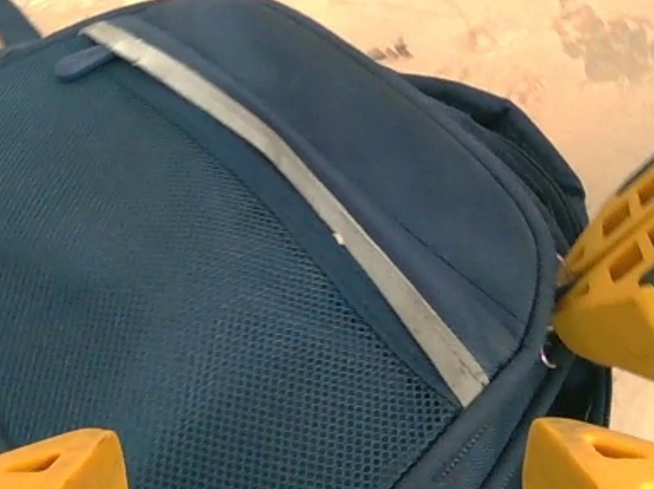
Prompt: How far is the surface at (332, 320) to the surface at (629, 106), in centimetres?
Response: 32.4 centimetres

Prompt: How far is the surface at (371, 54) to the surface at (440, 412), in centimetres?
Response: 31.8 centimetres

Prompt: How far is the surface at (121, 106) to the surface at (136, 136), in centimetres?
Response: 2.0 centimetres

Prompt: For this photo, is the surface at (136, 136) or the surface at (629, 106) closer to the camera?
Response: the surface at (136, 136)

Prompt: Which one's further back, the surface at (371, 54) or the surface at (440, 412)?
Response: the surface at (371, 54)

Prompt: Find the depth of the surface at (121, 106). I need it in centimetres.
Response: 24.9 centimetres

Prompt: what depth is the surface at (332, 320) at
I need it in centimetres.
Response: 18.6 centimetres

